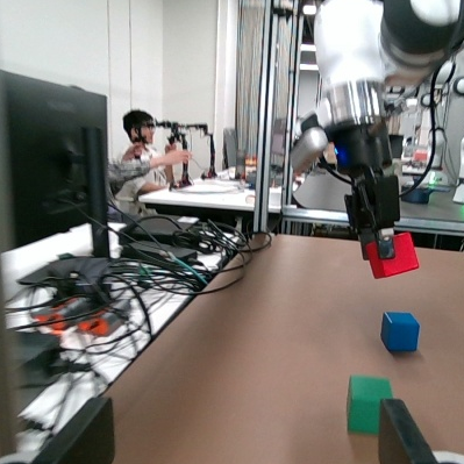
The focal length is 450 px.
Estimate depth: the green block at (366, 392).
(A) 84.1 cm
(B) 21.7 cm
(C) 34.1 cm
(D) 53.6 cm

(D)

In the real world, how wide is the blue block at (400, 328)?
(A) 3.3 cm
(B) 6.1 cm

(B)

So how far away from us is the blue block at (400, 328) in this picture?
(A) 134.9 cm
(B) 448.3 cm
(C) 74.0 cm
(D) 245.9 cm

(C)

